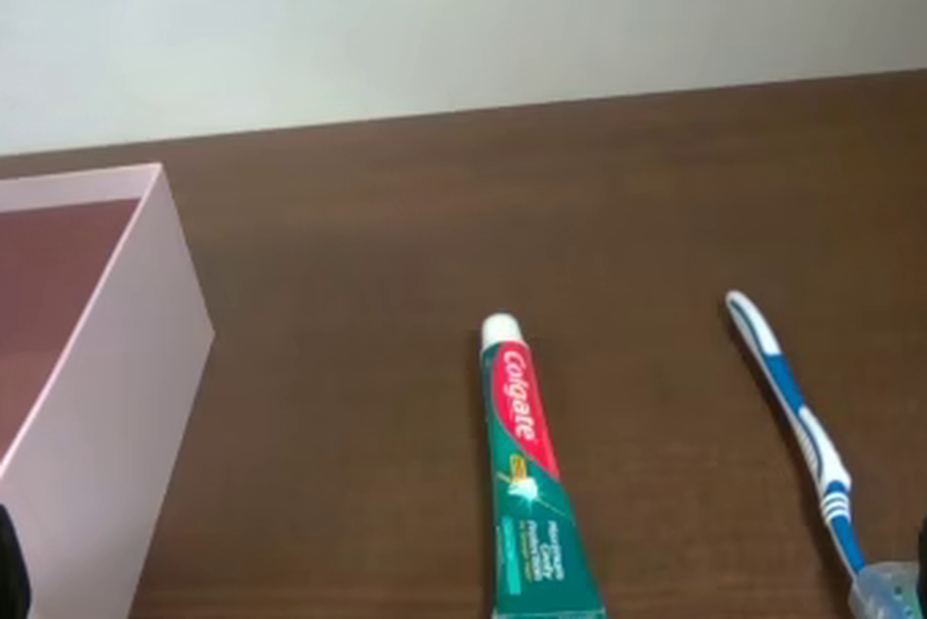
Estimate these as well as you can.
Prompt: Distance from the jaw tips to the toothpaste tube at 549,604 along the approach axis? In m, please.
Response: Looks like 0.124 meters.

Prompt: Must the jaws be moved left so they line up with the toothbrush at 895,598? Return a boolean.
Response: False

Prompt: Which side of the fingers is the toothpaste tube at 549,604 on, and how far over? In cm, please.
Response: Approximately 3.0 centimeters to the right.

